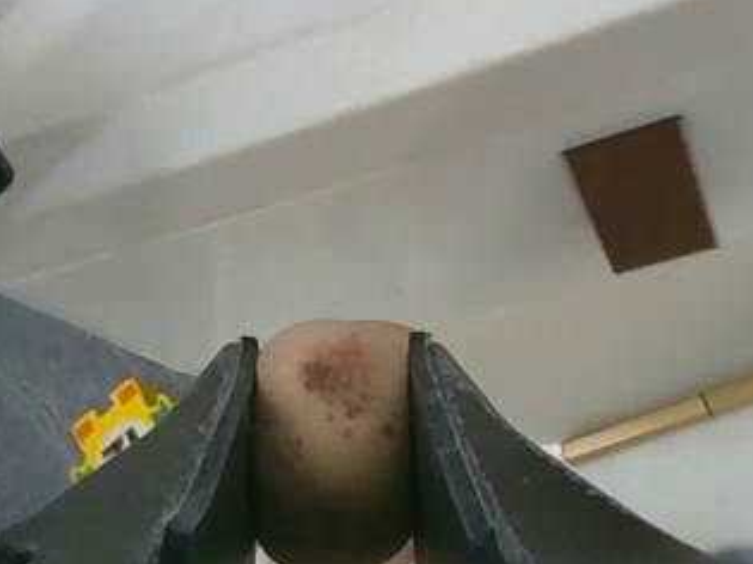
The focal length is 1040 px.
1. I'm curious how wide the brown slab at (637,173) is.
Around 1.9cm across.
